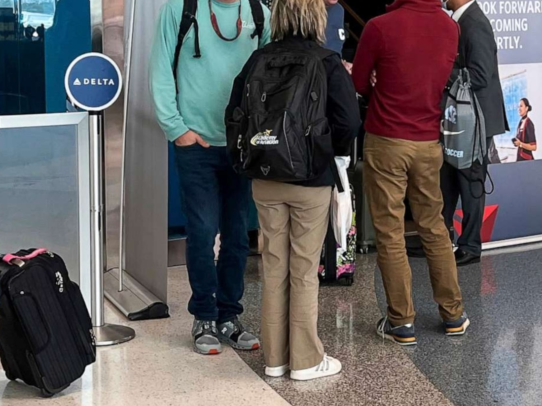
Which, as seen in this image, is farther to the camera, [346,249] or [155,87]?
[346,249]

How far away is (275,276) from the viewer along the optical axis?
420 centimetres

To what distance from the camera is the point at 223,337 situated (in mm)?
4750

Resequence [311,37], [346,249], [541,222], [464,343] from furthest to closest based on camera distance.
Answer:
[541,222] → [346,249] → [464,343] → [311,37]

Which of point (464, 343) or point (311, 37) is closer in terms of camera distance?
point (311, 37)

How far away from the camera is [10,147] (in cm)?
450

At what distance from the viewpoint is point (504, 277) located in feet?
19.8

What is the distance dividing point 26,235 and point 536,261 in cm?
305

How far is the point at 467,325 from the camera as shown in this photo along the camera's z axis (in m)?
5.10

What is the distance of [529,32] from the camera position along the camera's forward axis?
22.4 feet

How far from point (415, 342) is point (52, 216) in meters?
1.61

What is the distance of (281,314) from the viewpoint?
4.28 metres

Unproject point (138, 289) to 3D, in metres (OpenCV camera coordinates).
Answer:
(-0.63, 0.41, 5.31)

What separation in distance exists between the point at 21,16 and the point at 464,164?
8.28 ft

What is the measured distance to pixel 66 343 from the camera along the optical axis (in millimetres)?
4011

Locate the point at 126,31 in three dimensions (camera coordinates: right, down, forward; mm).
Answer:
(-734, -872, 5591)

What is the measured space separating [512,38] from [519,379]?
9.52 ft

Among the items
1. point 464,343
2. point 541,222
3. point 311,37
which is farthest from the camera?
point 541,222

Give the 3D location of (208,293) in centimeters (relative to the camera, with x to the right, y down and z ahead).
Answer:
(-26, 37, 464)

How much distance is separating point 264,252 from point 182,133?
59cm

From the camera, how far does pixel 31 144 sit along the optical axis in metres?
4.55

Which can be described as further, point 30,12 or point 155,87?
point 30,12

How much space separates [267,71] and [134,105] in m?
1.36
